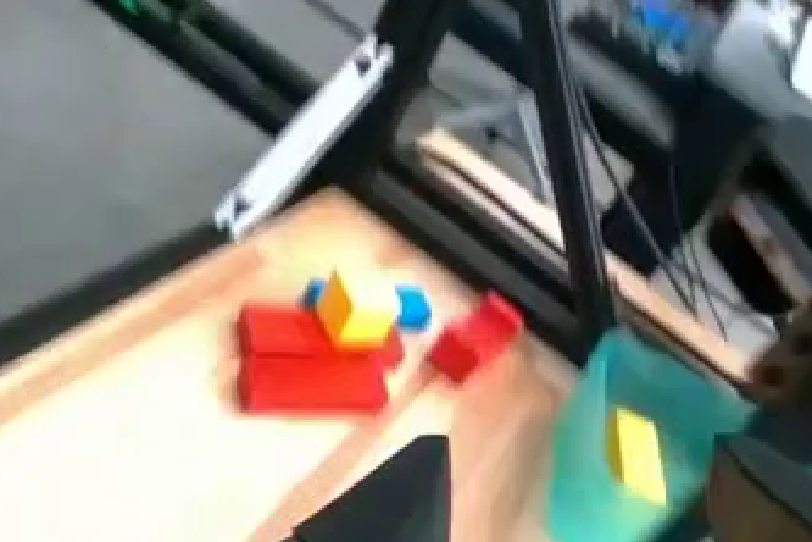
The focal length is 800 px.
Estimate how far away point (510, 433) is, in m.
0.473
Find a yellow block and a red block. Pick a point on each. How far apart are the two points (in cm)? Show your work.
Yellow block: pixel (357, 306), depth ≈ 41.2 cm
Red block: pixel (286, 384), depth ≈ 39.4 cm
Offset in the image plane ≈ 5.1 cm
Depth offset = 41.2 − 39.4 = 1.8 cm
Distance = √(offset in the image plane² + depth offset²) = √(5.1² + 1.8²) = 5.4 cm
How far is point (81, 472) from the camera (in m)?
0.320
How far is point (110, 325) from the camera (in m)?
0.378
